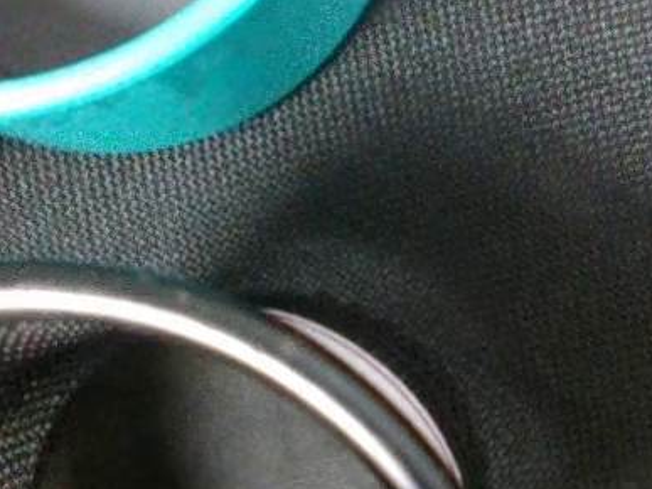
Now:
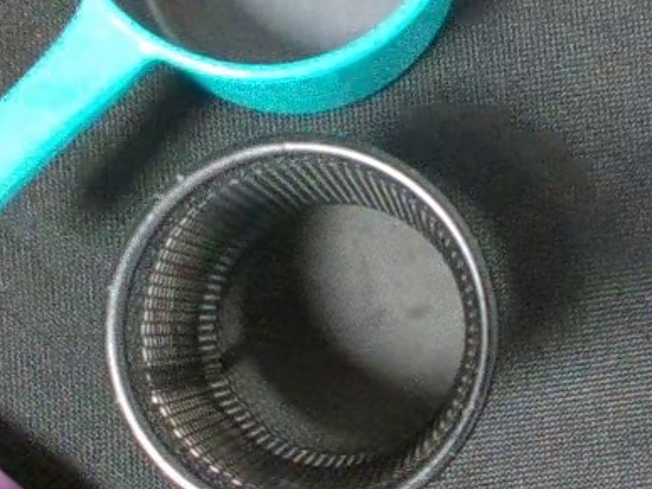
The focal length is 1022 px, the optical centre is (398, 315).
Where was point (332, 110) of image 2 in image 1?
[207, 138]
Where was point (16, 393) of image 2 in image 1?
out of view
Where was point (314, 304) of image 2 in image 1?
[200, 486]
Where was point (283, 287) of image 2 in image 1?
[143, 461]
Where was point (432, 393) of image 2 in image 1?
out of view
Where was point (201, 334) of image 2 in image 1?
out of view
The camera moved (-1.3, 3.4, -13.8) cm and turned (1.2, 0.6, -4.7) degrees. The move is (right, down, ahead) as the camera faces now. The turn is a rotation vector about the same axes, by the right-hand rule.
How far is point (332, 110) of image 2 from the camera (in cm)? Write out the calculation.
Match in image 1: (207, 138)
Lens distortion: small
Without the rotation = (207, 138) rotated by (-1.2, -0.6, 4.7) degrees = (211, 144)
Parallax in x = 211 − 332 = -121 px
Pixels from centre = 211 − 398 = -187 px
Depth = (focal length × move right − pixels from centre × move ahead) / parallax = (1022 × (-1.3) − (-187) × (-13.8)) / (-121) = (-1328.6 − 2580.6) / (-121) = -3909.2 / (-121) = 32.3 cm
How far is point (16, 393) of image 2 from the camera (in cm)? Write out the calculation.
Match in image 1: out of view, so can't triangulate
Depth ≈ 32.7 cm
